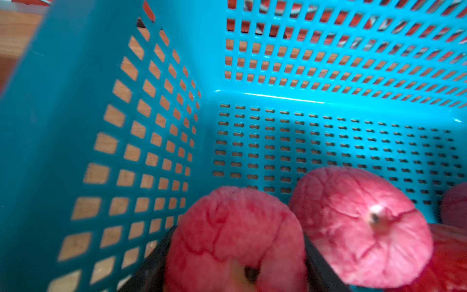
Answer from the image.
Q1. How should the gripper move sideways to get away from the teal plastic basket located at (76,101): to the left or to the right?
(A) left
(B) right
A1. (B) right

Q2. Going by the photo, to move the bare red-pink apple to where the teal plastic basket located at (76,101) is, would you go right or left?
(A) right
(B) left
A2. (B) left

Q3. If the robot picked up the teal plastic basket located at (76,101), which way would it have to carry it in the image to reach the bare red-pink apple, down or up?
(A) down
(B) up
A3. (A) down

